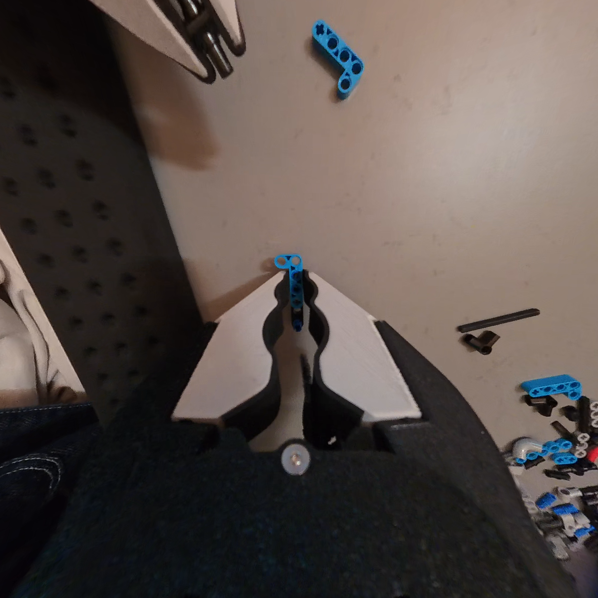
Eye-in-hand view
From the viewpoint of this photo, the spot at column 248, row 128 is 5.6 inches away.
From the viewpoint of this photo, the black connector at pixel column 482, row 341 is 6.6 inches away.
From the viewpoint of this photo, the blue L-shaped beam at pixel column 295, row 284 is 5.7 inches away.
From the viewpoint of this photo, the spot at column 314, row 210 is 6.1 inches away.
